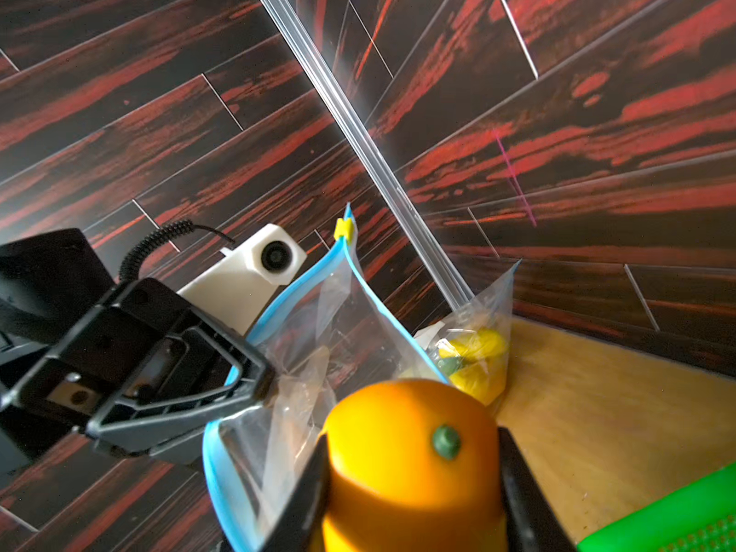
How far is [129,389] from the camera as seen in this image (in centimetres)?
15.8

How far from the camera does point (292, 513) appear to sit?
71 mm

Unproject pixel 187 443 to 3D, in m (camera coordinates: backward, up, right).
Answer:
(-0.156, -0.073, -0.083)

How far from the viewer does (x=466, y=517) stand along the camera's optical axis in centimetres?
6.6

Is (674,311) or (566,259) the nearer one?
(674,311)

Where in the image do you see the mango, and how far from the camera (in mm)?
[405,468], 72 mm

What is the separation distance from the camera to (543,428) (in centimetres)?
40.7

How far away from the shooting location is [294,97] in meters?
0.678

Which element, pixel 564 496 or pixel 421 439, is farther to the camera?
pixel 564 496

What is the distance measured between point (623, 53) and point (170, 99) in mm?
706

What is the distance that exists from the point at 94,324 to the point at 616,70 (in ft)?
1.239

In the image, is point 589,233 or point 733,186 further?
point 589,233

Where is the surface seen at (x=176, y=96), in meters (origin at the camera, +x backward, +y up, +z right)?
(-0.622, 0.314, -0.354)

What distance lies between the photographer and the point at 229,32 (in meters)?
0.638

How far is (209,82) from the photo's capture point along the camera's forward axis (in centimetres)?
63.5

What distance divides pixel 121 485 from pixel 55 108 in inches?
25.17

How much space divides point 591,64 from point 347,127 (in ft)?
1.695

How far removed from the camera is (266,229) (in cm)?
21.7
